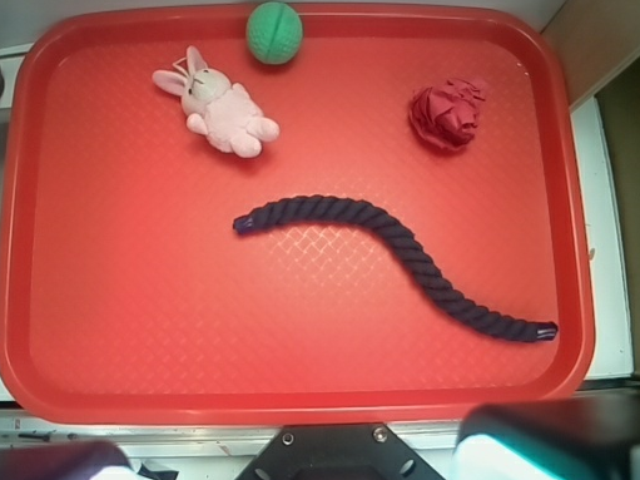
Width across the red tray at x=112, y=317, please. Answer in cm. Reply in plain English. The width across the red tray at x=112, y=317 works out to 25.7 cm.
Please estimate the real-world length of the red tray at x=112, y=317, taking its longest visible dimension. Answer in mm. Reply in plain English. The longest visible dimension of the red tray at x=112, y=317 is 407 mm.
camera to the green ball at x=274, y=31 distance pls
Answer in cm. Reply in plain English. In this image, the depth of the green ball at x=274, y=31 is roughly 27.2 cm.
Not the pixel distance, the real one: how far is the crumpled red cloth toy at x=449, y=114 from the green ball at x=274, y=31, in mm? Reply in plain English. The distance from the crumpled red cloth toy at x=449, y=114 to the green ball at x=274, y=31 is 130 mm.
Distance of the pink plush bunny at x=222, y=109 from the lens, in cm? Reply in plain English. From the lens, the pink plush bunny at x=222, y=109 is about 26.4 cm away.
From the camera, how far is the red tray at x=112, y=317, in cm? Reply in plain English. The distance between the lens and the red tray at x=112, y=317 is 28.2 cm.
